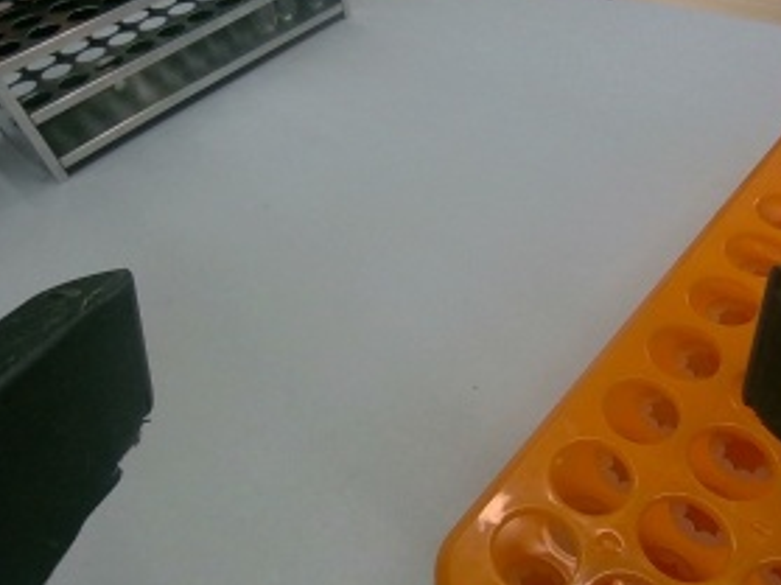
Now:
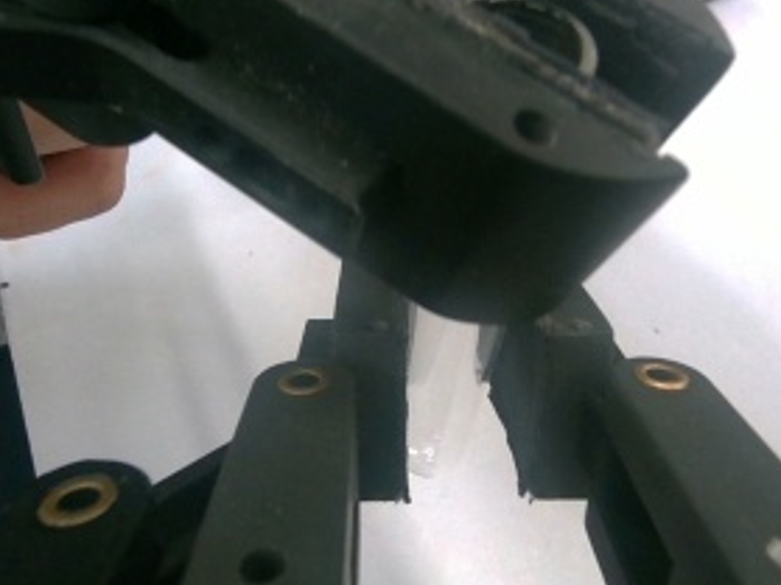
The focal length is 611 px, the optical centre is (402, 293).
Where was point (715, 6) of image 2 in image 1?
[327, 29]
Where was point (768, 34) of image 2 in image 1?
[359, 37]
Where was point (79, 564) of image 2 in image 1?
on the gripper
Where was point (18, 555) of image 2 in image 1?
on the gripper
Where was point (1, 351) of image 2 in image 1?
out of view
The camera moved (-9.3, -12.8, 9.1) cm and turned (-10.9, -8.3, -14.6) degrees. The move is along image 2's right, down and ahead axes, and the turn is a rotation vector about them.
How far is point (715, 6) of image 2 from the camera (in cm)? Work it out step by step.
Match in image 1: (327, 29)
Lens distortion: small
Corrected for the turn = (327, 29) rotated by (10.9, 8.3, 14.6) degrees = (504, -123)
Parallax in x = 504 - 715 = -211 px
Pixels from centre = 504 - 402 = 102 px
Depth = (focal length * move right - pixels from centre * move ahead) / parallax = (611 * (-9.3) - 102 * 9.1) / (-211) = (-5682.3 - 928.2) / (-211) = -6610.5 / (-211) = 31.3 cm
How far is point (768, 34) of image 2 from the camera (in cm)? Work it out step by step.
Match in image 1: (359, 37)
Lens distortion: small
Corrected for the turn = (359, 37) rotated by (10.9, 8.3, 14.6) degrees = (537, -106)
Parallax in x = 537 - 768 = -231 px
Pixels from centre = 537 - 402 = 135 px
Depth = (focal length * move right - pixels from centre * move ahead) / parallax = (611 * (-9.3) - 135 * 9.1) / (-231) = (-5682.3 - 1228.5) / (-231) = -6910.8 / (-231) = 29.9 cm
